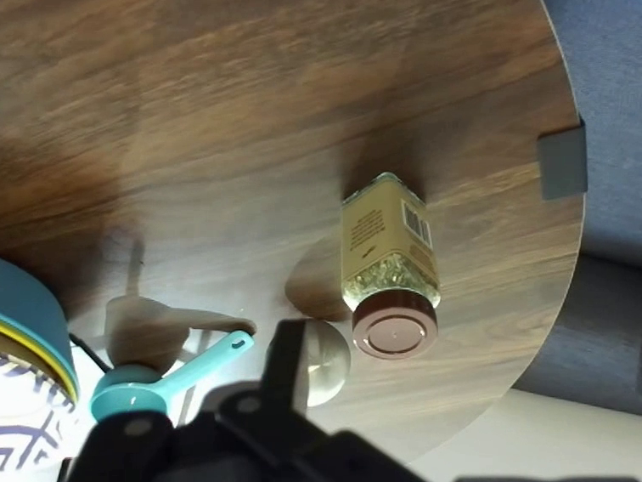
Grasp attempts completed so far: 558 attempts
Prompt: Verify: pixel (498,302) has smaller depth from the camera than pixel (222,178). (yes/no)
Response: no

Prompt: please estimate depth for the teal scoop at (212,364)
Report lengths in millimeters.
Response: I'd say 484 millimetres.

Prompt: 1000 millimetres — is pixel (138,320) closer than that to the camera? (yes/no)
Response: yes

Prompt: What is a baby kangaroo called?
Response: A joey

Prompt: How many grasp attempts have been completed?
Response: 558 attempts

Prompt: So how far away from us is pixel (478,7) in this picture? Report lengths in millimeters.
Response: 307 millimetres, roughly.

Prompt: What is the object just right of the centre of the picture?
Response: It is a clear jar of dried green herbs or seasoning with a tan label.

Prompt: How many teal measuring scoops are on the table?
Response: There is one teal measuring scoop.

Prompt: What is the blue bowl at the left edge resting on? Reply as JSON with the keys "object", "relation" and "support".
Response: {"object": "blue bowl", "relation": "on", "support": "wooden table"}

